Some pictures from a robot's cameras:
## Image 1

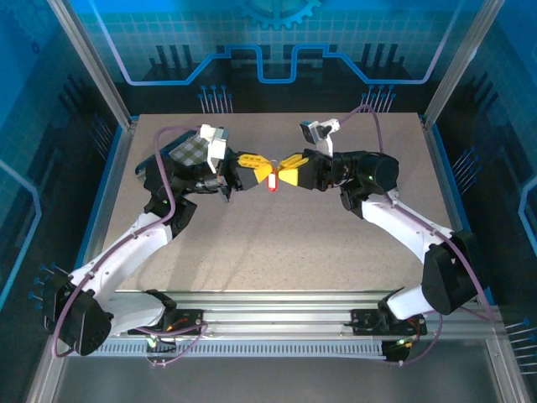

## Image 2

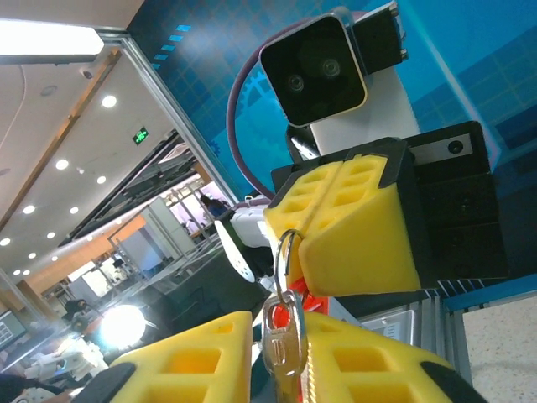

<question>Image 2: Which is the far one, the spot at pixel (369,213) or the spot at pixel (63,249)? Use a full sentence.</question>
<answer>Of the spot at pixel (369,213) and the spot at pixel (63,249), the more remote from the camera is the spot at pixel (63,249).</answer>
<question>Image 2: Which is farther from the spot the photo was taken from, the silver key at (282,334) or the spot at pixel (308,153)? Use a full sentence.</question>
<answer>Between the silver key at (282,334) and the spot at pixel (308,153), the more distant from the lens is the spot at pixel (308,153).</answer>
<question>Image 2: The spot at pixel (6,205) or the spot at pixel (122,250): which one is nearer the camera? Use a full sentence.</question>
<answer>Of the spot at pixel (6,205) and the spot at pixel (122,250), the lower depth value goes to the spot at pixel (6,205).</answer>
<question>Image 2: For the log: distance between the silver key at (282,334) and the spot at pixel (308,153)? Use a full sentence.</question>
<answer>Between the silver key at (282,334) and the spot at pixel (308,153), the distance is 0.2m.</answer>
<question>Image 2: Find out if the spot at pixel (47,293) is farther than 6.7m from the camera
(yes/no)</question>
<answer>No</answer>
